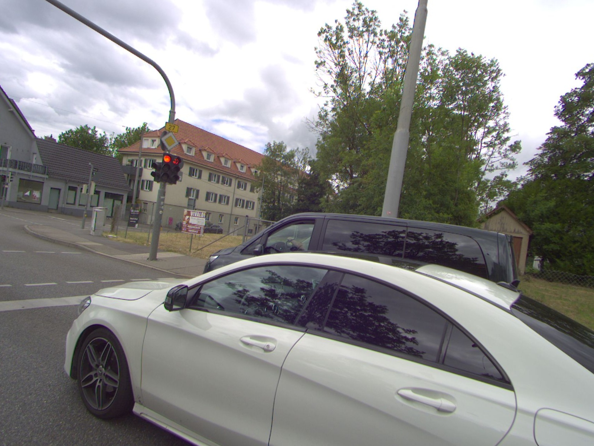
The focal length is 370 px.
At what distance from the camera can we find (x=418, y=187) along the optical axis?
12054mm

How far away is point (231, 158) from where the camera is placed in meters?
59.7

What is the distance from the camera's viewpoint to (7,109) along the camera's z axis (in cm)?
3709

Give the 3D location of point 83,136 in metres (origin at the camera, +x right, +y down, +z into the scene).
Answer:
(-28.42, -11.04, 49.47)

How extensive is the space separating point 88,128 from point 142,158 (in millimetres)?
7772

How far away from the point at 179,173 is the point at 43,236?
6.48 m

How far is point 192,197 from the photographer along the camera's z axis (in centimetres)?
5320

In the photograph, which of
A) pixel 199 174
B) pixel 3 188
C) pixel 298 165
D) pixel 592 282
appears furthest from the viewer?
pixel 199 174

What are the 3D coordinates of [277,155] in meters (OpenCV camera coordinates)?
(-2.37, -7.72, 43.75)

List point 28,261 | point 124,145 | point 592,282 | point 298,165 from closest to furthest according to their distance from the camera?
point 28,261 < point 592,282 < point 298,165 < point 124,145

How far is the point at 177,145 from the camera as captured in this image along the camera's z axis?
11.5m

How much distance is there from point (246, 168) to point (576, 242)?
50330mm

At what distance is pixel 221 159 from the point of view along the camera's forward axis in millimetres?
58556

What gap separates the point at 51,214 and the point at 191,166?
63.8ft

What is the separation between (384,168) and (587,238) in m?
14.7

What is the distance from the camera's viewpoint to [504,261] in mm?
3852

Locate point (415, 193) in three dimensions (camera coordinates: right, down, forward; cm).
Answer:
(396, -95, 1222)

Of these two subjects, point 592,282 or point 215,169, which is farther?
point 215,169

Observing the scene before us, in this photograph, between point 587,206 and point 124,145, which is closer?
point 587,206

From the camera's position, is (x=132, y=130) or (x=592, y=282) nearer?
(x=592, y=282)

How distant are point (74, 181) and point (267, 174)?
67.1ft

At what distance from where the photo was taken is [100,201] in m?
41.8

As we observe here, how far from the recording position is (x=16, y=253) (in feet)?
31.6
